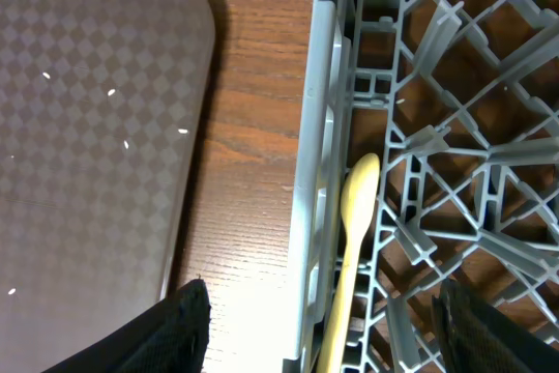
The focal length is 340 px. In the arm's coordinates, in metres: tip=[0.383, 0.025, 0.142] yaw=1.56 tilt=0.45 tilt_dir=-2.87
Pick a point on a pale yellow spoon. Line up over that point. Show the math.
Pale yellow spoon: pixel (358, 192)
Where the gripper would land: (343, 239)
Gap right in the image ≈ 0.010 m
Gap up in the image ≈ 0.031 m
Image right, in the arm's axes = (cos(yaw), sin(yaw)) = (cos(1.56), sin(1.56)) = (0.011, 1.000)
Image up, in the arm's axes = (-sin(yaw), cos(yaw)) = (-1.000, 0.011)
Move = gap right × image right + gap up × image up = 0.010 × (0.011, 1.000) + 0.031 × (-1.000, 0.011) = (-0.031, 0.010) m
Target = tip + move = (0.383, 0.025) + (-0.031, 0.010) = (0.352, 0.035) m
Distance to move = √((-0.031)² + 0.010²) = 0.033 m
Lined up before moving (within 0.02 m)? 0.033 ≥ 0.02, so no
